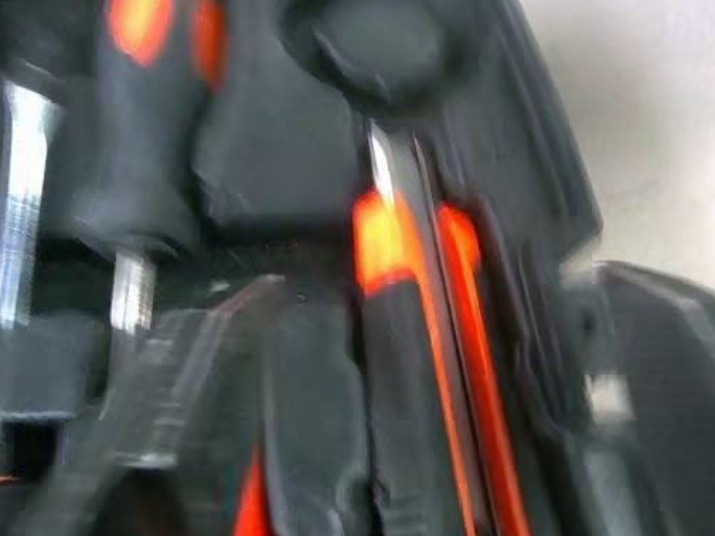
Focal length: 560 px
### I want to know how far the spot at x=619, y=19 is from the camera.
181 millimetres

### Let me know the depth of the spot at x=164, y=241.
118 millimetres

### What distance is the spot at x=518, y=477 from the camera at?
105 millimetres

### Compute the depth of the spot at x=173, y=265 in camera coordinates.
119 millimetres

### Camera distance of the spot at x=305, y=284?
117 millimetres

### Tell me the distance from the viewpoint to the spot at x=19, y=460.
103 millimetres

